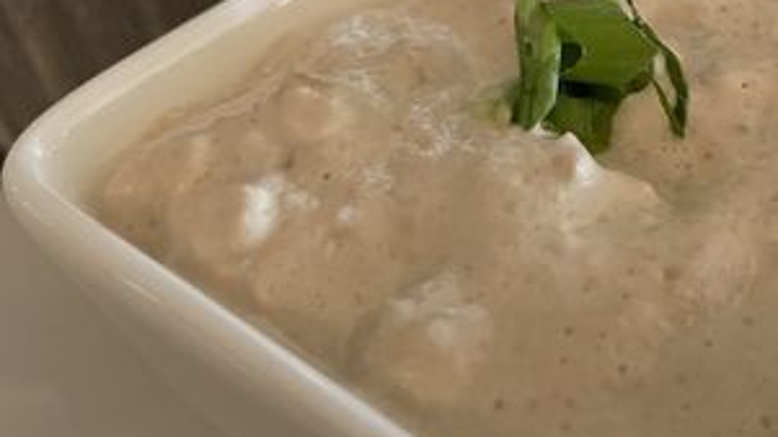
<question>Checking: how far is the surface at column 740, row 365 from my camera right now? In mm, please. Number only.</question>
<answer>145</answer>
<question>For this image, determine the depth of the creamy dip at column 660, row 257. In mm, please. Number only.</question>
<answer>151</answer>
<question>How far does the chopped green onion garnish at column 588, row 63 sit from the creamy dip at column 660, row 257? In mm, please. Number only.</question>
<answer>20</answer>
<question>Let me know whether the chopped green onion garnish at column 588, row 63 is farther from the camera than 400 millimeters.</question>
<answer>No</answer>
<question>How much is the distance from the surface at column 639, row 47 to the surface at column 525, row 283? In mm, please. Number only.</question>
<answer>25</answer>
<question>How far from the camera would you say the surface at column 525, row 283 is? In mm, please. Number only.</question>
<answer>149</answer>
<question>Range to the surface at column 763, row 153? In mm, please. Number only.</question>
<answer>163</answer>
